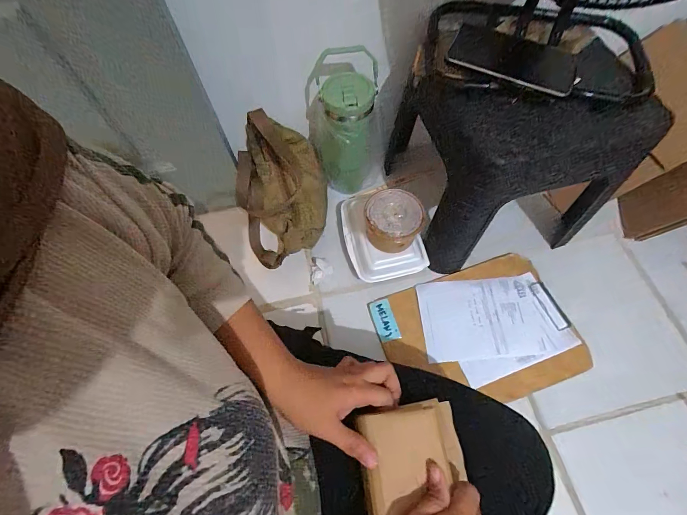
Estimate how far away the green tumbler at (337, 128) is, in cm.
59.7
